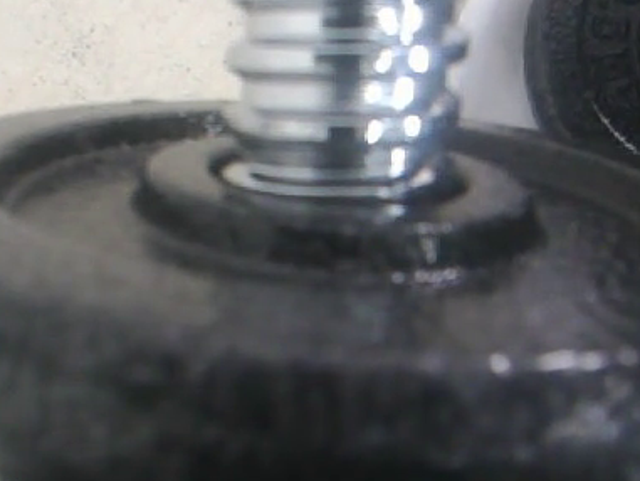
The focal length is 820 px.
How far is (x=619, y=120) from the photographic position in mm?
198

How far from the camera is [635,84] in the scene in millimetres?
198

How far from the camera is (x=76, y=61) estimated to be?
23.8 cm

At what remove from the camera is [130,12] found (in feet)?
0.788

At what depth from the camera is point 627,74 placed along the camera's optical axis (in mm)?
199

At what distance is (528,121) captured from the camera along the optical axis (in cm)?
21.9

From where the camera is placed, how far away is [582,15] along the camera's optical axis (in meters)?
0.203

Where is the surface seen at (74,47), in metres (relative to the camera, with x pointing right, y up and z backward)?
(-0.071, 0.056, -0.239)

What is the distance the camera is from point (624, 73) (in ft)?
0.654

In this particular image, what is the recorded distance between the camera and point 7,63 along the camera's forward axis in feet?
0.790
